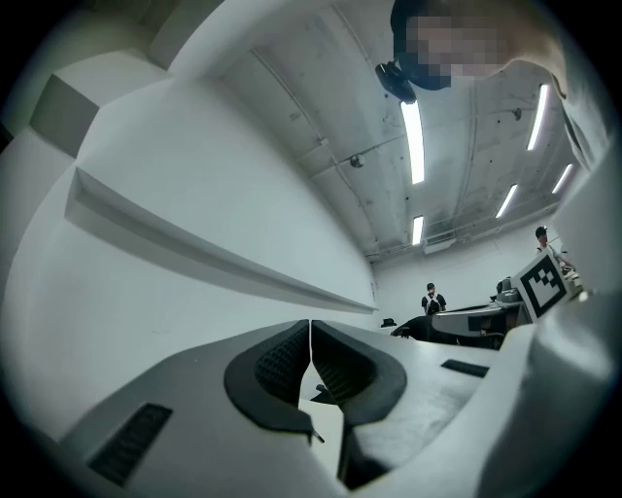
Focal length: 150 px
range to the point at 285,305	1.17 m
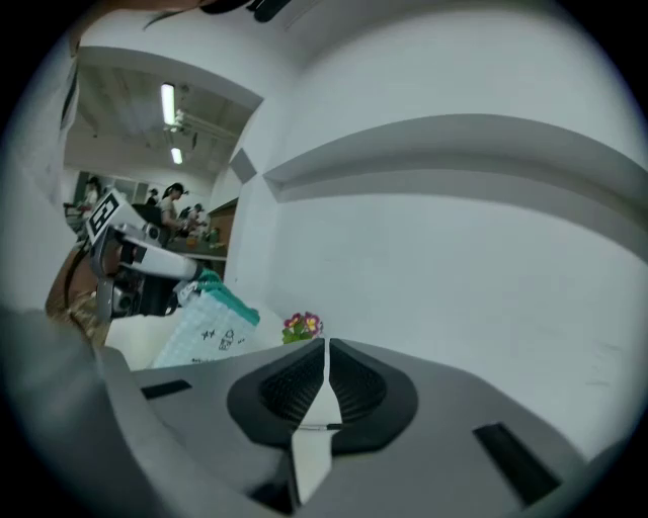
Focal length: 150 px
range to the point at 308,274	0.74 m
